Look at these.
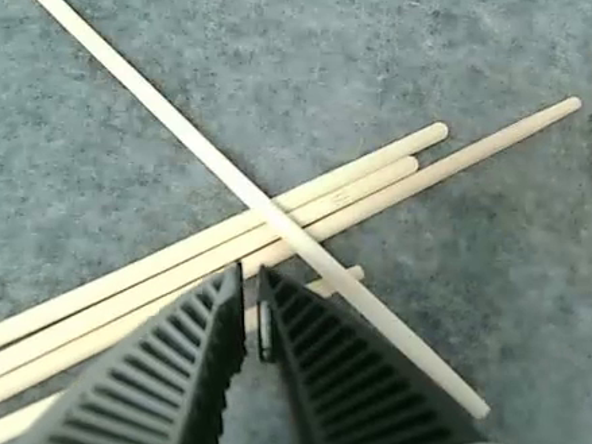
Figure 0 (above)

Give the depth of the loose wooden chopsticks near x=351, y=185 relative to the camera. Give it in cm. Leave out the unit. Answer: 17.8
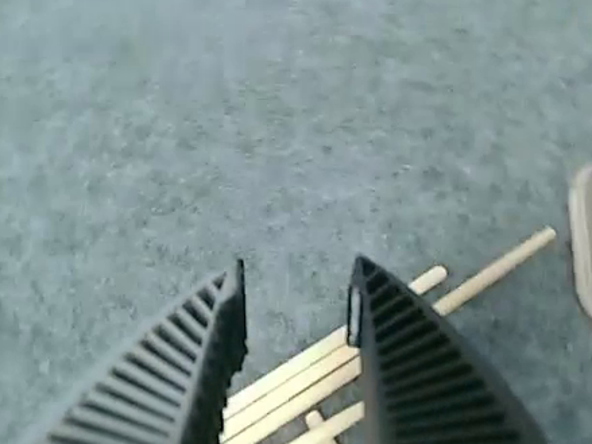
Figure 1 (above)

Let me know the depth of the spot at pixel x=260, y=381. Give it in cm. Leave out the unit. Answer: 21.5
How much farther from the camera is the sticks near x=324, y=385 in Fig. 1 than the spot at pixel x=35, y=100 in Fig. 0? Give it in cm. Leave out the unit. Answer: 3.1
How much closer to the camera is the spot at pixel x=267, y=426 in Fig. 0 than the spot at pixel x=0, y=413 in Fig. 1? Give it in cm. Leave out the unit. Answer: 5.8
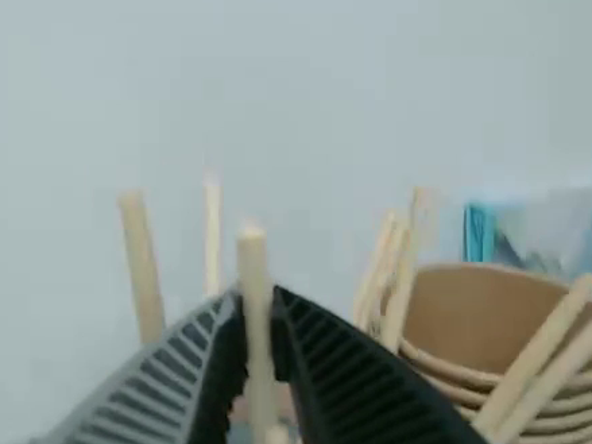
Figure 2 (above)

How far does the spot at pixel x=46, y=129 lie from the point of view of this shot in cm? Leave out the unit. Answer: 33.7
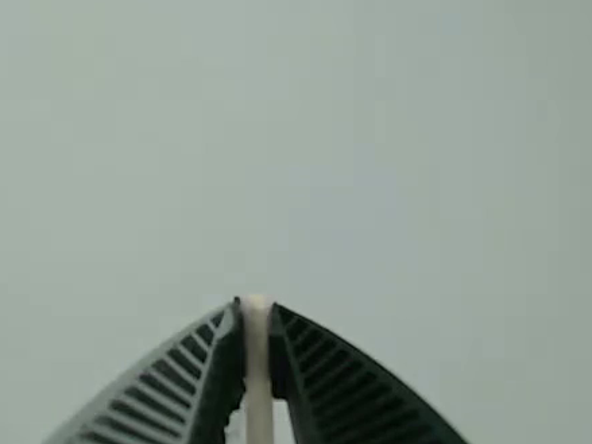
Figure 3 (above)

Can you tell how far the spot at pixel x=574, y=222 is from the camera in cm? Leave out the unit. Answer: 44.7
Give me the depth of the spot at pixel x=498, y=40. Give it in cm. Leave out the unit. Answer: 43.9
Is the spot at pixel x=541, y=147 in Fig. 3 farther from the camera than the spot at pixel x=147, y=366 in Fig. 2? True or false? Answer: True.
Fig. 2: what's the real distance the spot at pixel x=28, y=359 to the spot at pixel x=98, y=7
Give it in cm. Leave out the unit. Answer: 21.6
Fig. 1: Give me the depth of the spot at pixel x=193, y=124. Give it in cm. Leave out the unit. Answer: 27.4
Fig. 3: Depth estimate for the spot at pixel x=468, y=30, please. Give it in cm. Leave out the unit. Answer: 43.5
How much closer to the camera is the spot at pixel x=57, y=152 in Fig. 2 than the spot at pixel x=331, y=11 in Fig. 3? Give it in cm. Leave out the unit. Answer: 7.2
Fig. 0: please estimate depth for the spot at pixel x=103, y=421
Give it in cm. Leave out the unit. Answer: 8.8
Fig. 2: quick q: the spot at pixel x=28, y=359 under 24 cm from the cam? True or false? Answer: False.
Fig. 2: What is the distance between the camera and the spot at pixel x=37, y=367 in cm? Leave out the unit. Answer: 38.9
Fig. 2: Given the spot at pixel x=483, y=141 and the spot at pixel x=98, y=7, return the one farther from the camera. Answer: spot at pixel x=483, y=141
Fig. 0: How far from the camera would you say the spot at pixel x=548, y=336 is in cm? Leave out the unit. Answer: 17.4
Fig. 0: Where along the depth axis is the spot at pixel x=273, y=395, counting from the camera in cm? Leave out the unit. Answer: 16.2
